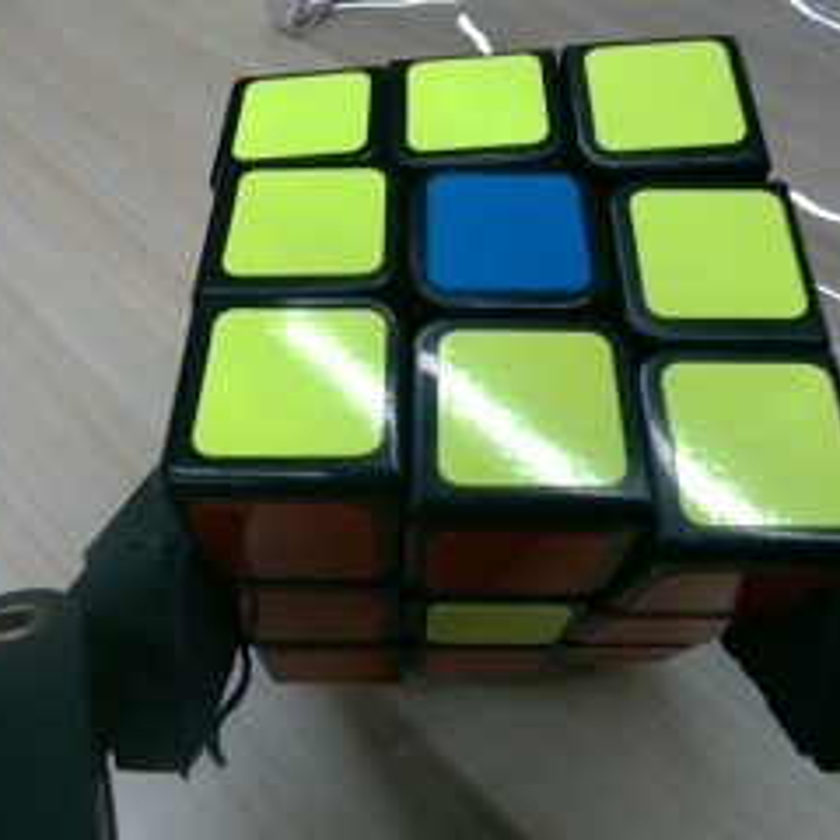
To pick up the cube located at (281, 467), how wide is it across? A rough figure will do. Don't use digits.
Two centimetres.
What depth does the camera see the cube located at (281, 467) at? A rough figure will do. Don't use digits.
Six centimetres.
